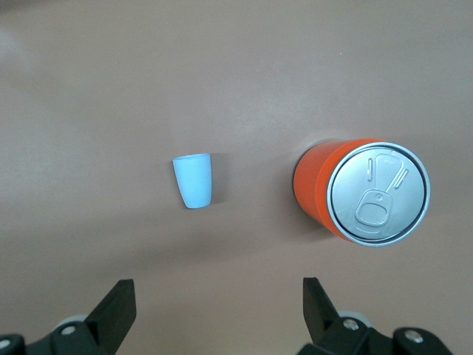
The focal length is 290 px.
If the gripper had to move its fingertip point to the light blue cup, what x, y, z displacement in inches along the camera axes (x forward, y left, z up) would that be?
(16.1, 3.1, 3.1)
Find the displacement vector from the gripper fingertips to the grey lid, in inches, with components along the camera axes, x forward, y left, z up.
(10.9, -9.0, 1.4)
